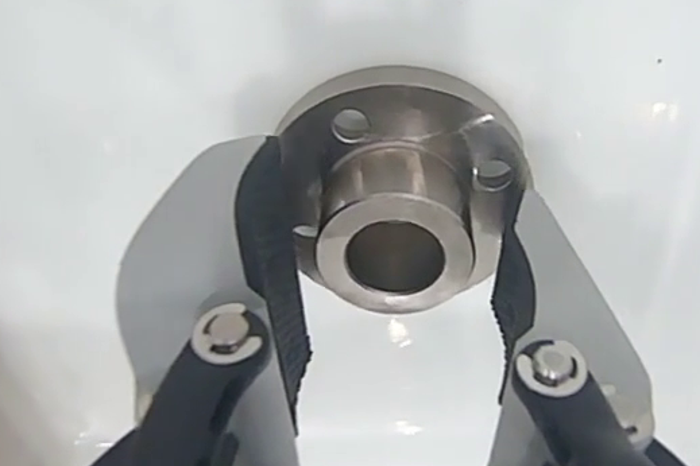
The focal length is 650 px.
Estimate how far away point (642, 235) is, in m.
0.15
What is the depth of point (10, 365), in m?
0.17
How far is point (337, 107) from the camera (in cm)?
12.0
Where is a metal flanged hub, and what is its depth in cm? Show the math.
Position in the image: (402, 163)
Edge pixels: (390, 67), (427, 307)
Span in the image = √((427 - 390)² + (307 - 67)²) = 243 px
Physical span ≈ 4.9 cm
Distance from the camera = focal length × physical span / span in the image = 650 × 4.9 / 243 = 13.1 cm
